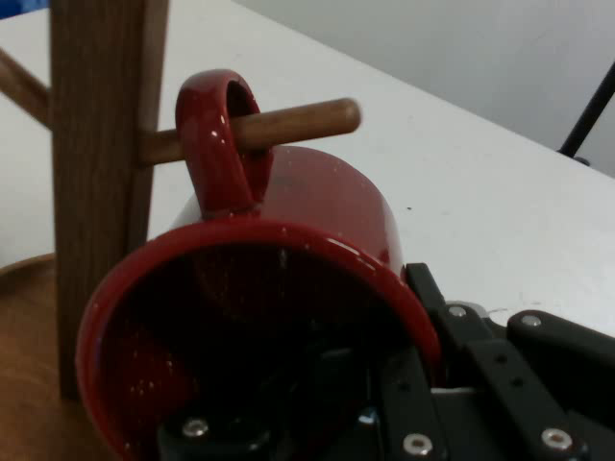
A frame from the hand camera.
[request] hey which is further back, pixel (504,217) or pixel (56,169)
[reply] Pixel (504,217).
[request] Compute the depth of pixel (171,123) in camera coordinates.
[reply] Roughly 43.6cm.
[request] How far away does pixel (77,270) sit from the point where this was shot?
[reply] Roughly 18.6cm.
[request] How far off is pixel (244,443) from whoever took this picture?
[reply] Roughly 10.3cm.
[request] distance from camera to pixel (522,264)?
[reply] Roughly 42.4cm.
[request] Range to pixel (319,218)?
[reply] Roughly 13.6cm.
[request] How far apart, point to point, are pixel (244,443) and pixel (522,264)?
[reply] Roughly 36.2cm.
